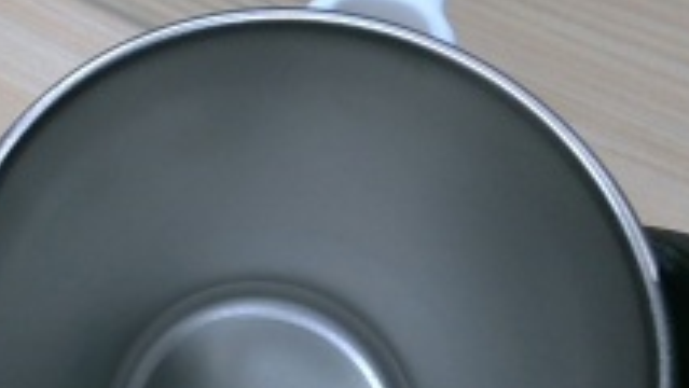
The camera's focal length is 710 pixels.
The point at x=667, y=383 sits 8.3 cm from the camera.
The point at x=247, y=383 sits 11.2 cm from the camera.
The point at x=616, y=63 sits 25.3 cm from the camera.
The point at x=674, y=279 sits 8.5 cm from the camera.
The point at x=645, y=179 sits 23.1 cm from the camera.
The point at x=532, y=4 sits 26.1 cm from the camera.
